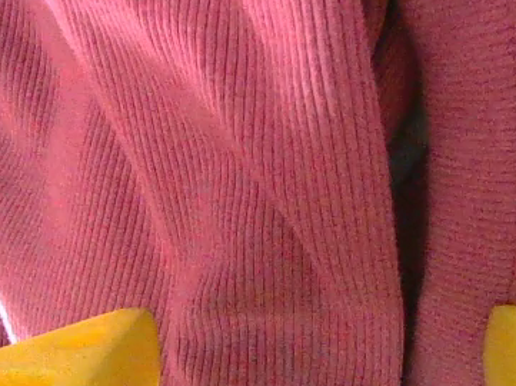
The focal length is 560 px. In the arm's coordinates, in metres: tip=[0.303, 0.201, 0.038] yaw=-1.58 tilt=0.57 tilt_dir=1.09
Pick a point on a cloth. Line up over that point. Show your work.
Cloth: at (137, 95)
Where the gripper would land: (345, 311)
Offset right in the image ≈ -0.046 m
Offset up in the image ≈ 0.037 m
Image right, in the arm's axes = (cos(yaw), sin(yaw)) = (cos(-1.58), sin(-1.58)) = (-0.009, -1.000)
Image up, in the arm's axes = (-sin(yaw), cos(yaw)) = (1.000, -0.009)
Move = offset right × image right + offset up × image up = -0.046 × (-0.009, -1.000) + 0.037 × (1.000, -0.009) = (0.037, 0.046) m
New position = tip + move = (0.303, 0.201) + (0.037, 0.046) = (0.340, 0.247) m
Length of the move = √(0.037² + 0.046²) = 0.059 m
Already lined up (within 0.02 m)? 0.059 ≥ 0.02, so no
